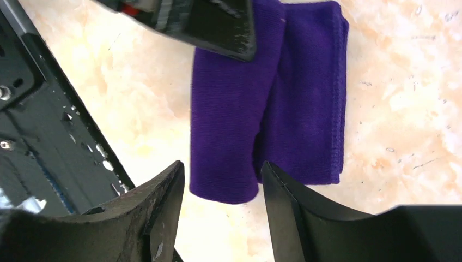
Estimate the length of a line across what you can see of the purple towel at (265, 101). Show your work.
Physical size ≈ 12.0 cm
Endpoints: (192, 100), (345, 104)
Apparent size = √((345 - 192)² + (104 - 100)²) = 153 px
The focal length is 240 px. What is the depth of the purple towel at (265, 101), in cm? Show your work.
Distance = focal length × physical size / apparent size = 240 × 12.0 / 153 = 18.8 cm
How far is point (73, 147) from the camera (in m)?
0.228
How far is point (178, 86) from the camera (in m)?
0.214
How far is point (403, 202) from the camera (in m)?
0.207
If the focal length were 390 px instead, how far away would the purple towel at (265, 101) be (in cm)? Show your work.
Distance = focal length × physical size / apparent size = 390 × 12.0 / 153 = 30.6 cm
